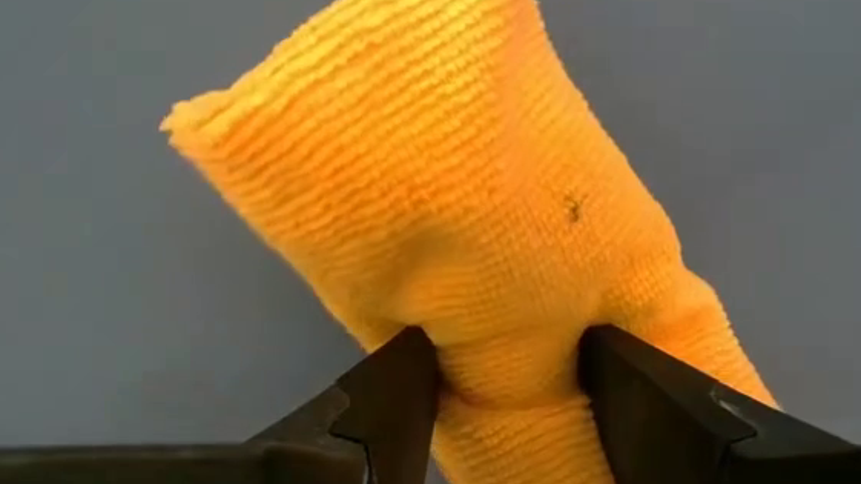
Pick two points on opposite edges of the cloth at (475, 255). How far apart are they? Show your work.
Real size ≈ 6.4 cm
Opposite edges: (363, 346), (613, 144)
Size in the image = sqrt((613 - 363)^2 + (346 - 144)^2) = 321 px
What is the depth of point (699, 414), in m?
0.07
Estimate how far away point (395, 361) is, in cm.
8.3
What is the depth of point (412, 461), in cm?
8.0
